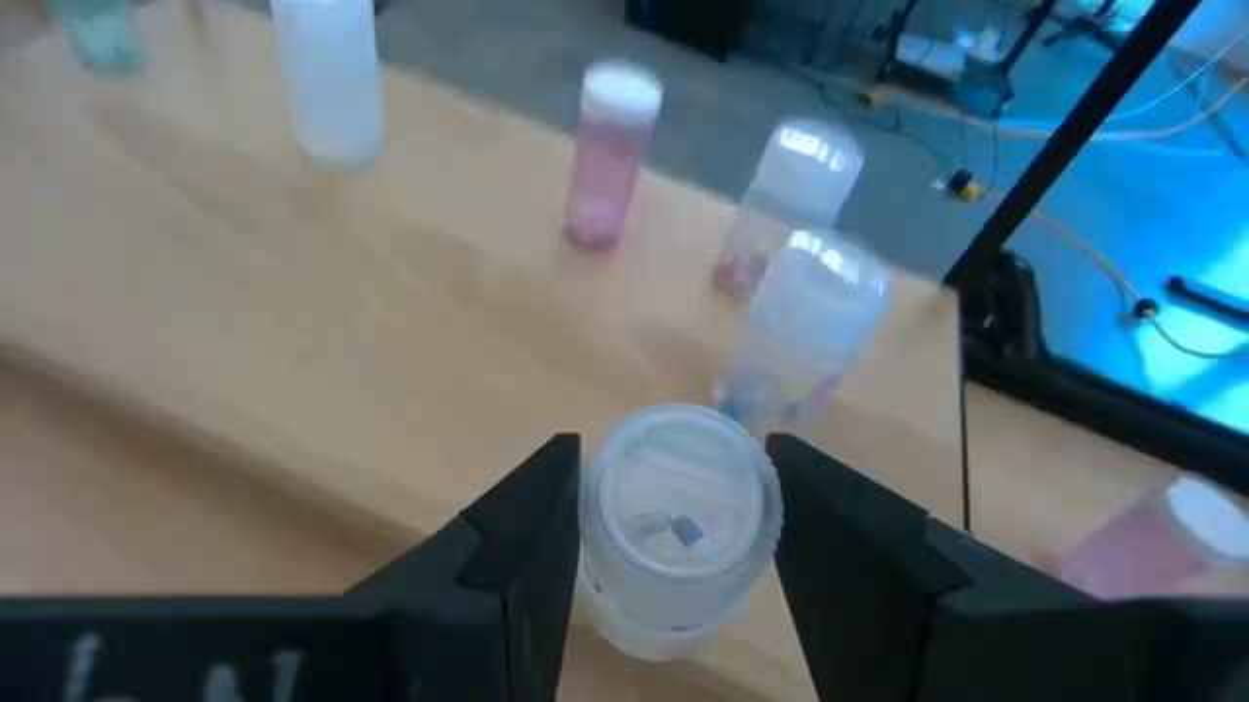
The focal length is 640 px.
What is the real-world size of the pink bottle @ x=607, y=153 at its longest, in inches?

2.7

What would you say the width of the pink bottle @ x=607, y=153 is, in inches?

1.0

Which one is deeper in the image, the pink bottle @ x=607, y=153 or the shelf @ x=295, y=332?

pink bottle

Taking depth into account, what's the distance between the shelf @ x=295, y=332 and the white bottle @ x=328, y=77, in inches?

3.9

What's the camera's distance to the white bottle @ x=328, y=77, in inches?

9.0

